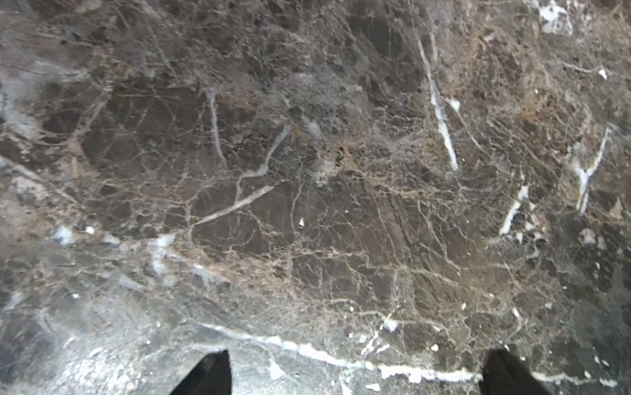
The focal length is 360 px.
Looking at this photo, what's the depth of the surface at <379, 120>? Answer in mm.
~222 millimeters

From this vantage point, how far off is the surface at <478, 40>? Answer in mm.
~236 millimeters

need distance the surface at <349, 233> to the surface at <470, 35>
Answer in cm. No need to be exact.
~15 centimeters

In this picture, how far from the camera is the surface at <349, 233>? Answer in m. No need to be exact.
~0.22 meters

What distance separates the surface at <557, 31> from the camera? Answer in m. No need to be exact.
~0.25 meters

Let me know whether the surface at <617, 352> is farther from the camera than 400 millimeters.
no

